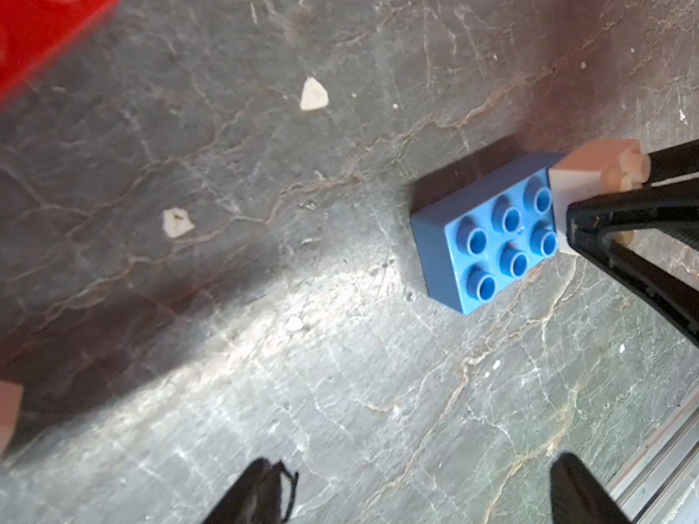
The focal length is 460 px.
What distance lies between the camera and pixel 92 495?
0.422ft

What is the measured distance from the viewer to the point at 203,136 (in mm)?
120

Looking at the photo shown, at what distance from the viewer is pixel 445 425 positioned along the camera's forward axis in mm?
185

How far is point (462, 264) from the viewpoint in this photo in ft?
0.477

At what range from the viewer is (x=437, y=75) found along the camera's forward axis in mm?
147

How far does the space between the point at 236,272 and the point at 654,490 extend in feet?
1.057

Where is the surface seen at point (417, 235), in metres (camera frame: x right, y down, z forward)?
(0.024, -0.009, 0.155)

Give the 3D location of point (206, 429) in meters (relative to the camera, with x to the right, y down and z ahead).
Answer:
(-0.038, 0.043, 0.138)

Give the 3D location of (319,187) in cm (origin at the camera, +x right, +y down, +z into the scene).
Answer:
(-0.8, -2.1, 13.7)

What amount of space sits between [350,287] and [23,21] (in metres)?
0.098

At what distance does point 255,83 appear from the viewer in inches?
4.82

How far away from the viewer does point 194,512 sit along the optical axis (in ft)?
0.468

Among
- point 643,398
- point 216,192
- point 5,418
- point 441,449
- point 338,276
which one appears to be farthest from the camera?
point 643,398

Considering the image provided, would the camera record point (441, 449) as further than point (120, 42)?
Yes

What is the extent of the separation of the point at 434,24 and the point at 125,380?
5.13 inches

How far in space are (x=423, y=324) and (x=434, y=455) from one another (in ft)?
0.175

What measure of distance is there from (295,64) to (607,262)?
0.378ft

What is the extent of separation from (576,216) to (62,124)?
0.144 metres

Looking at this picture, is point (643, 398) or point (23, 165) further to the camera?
point (643, 398)

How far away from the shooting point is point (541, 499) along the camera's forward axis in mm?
231

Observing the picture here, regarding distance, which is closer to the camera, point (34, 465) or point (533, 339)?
point (34, 465)

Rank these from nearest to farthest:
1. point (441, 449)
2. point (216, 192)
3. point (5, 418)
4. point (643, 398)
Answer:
point (5, 418)
point (216, 192)
point (441, 449)
point (643, 398)

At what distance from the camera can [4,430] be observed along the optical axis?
0.099 meters
